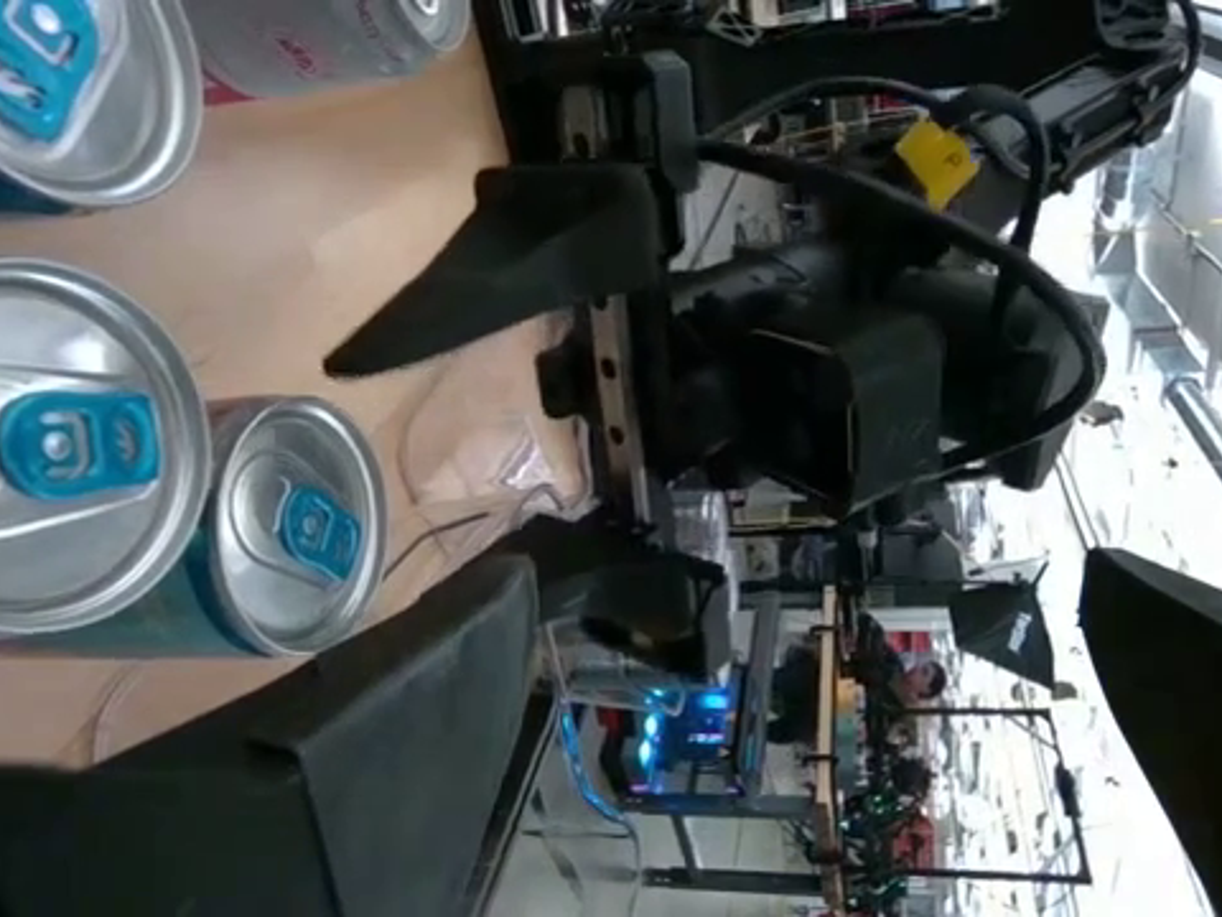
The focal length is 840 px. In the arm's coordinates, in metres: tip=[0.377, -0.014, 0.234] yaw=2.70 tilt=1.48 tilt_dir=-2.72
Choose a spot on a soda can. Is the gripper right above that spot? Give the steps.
Soda can: pixel (54, 80)
Where the gripper would land: (110, 627)
Offset right in the picture ≈ -0.041 m
Offset up in the picture ≈ 0.068 m
Picture right, in the arm's axes = (cos(yaw), sin(yaw)) = (cos(2.70), sin(2.70)) = (-0.904, 0.427)
Picture up, in the arm's axes = (-sin(yaw), cos(yaw)) = (-0.427, -0.904)
Move = offset right * picture right + offset up * picture up = -0.041 * (-0.904, 0.427) + 0.068 * (-0.427, -0.904) = (0.008, -0.079) m
Goal = tip + move = (0.377, -0.014) + (0.008, -0.079) = (0.385, -0.093) m
Distance to move = sqrt(0.008^2 + (-0.079)^2) = 0.079 m
Lined up (within 0.02 m)? 0.079 >= 0.02, so no
